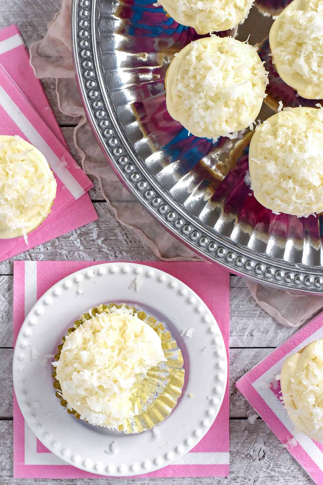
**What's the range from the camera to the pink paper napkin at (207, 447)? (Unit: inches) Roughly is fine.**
16 inches

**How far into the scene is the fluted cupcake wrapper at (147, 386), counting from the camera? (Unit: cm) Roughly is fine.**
37 centimeters

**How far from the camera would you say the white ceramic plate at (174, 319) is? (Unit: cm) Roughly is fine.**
40 centimeters

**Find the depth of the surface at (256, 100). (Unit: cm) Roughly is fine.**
36 centimeters

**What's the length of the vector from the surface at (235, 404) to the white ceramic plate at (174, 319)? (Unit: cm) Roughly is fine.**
6 centimeters

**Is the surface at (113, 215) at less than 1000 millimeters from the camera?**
yes

